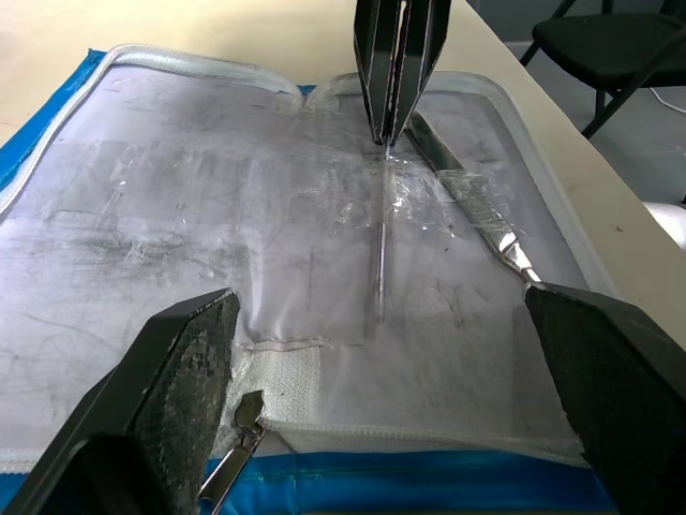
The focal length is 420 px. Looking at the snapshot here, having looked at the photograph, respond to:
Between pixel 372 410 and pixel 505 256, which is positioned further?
pixel 505 256

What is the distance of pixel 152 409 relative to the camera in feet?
0.19

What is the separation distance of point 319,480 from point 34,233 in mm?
103

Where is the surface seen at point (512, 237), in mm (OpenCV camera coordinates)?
(49, -6, 123)

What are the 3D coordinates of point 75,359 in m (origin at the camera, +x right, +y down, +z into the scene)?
(-0.062, 0.023, 0.097)

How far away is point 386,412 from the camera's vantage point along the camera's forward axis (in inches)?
3.57

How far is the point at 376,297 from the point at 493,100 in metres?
0.12

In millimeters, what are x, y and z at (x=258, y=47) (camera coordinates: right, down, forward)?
(-45, -113, 227)

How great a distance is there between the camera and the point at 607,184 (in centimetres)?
14.6

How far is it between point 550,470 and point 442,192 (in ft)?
0.27

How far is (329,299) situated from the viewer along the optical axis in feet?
0.36

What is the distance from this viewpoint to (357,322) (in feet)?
0.35

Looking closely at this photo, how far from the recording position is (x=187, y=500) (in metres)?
0.07

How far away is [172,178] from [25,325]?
0.06 m

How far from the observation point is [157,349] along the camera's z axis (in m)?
0.07

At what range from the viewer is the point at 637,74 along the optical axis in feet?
2.77

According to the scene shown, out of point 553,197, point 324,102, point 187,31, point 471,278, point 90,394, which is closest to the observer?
point 90,394

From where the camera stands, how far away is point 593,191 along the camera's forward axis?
0.14 meters

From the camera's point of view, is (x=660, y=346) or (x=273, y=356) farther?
(x=273, y=356)

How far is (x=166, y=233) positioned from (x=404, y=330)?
0.07 metres

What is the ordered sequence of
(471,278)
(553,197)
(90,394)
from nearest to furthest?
1. (90,394)
2. (471,278)
3. (553,197)

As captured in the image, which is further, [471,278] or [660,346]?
[471,278]

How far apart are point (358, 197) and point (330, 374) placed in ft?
0.20
